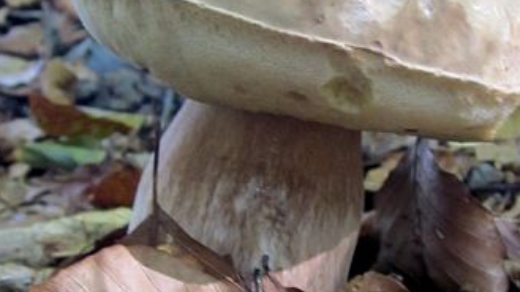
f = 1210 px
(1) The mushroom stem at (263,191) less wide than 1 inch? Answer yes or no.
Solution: no
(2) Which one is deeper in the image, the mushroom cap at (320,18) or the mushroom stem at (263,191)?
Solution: the mushroom stem
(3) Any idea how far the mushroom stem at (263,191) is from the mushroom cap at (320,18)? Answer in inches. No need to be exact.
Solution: 3 inches
